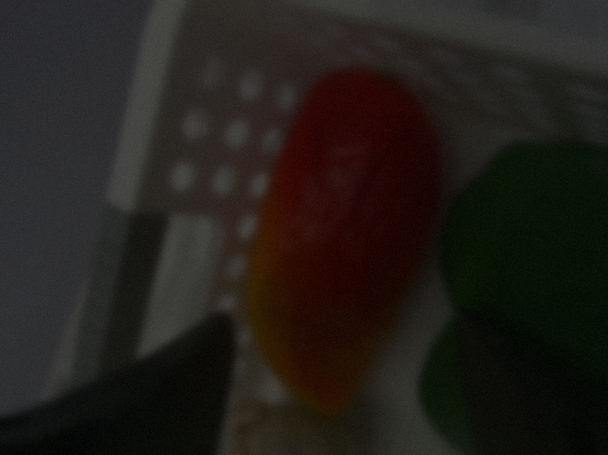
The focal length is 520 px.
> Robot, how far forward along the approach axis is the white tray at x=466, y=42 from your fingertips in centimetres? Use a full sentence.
The gripper's remaining advance to be level with the white tray at x=466, y=42 is 0.9 cm.
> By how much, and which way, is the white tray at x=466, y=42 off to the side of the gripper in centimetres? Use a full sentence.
The horizontal offset in the image from the tool tip to the white tray at x=466, y=42 is 2.5 cm right.
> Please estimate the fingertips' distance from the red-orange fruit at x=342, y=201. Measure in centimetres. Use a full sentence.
The distance from the fingertips to the red-orange fruit at x=342, y=201 is 3.6 cm.
